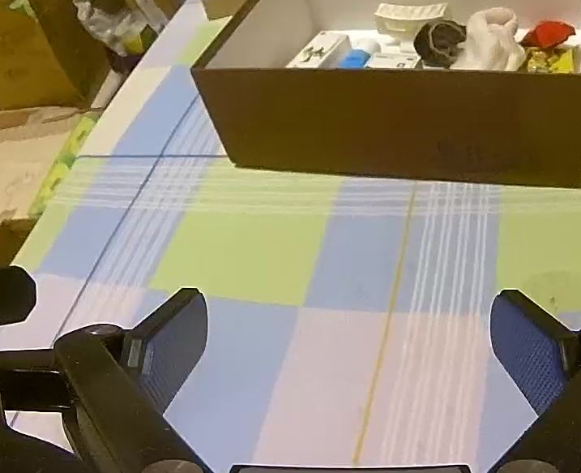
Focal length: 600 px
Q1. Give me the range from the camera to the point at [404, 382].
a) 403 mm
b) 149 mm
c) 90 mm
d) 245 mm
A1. a

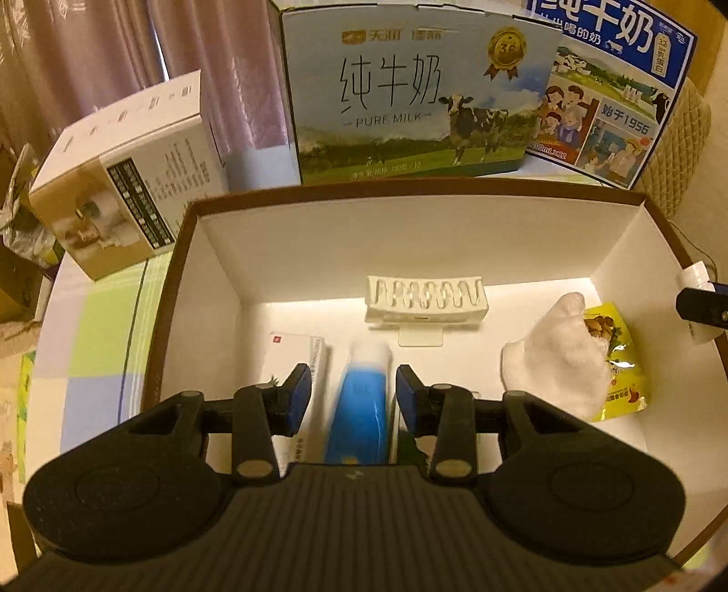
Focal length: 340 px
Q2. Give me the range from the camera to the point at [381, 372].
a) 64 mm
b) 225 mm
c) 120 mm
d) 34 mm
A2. b

